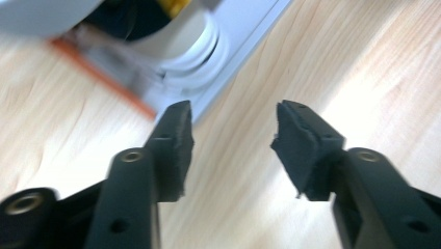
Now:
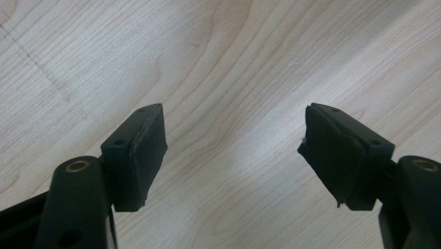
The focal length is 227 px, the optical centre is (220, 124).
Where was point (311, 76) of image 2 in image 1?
[249, 189]
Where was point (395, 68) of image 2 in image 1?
hidden
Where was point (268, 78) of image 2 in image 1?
[212, 198]
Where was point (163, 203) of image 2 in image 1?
out of view
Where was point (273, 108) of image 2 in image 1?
[221, 225]
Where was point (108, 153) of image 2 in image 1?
on the gripper
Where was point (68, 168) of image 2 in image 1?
on the gripper
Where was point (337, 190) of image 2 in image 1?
on the gripper
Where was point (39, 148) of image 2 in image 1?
out of view
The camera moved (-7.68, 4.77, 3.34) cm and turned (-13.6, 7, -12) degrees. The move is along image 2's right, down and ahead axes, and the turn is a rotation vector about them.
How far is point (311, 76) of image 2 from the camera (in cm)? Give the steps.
Match in image 1: (249, 189)
Lens distortion: small
Without the rotation = (249, 189) rotated by (13.6, -7, 12) degrees = (213, 135)
Parallax in x = 213 - 311 = -98 px
Pixels from centre = 213 - 220 = -7 px
Depth = (focal length × move right - pixels from centre × move ahead) / parallax = (227 × (-7.68) - (-7) × 3.34) / (-98) = (-1743.36 - (-23.38)) / (-98) = -1719.98 / (-98) = 17.6 cm
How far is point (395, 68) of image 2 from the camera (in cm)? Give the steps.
Match in image 1: hidden, so can't triangulate
Estimated depth ≈ 17.9 cm
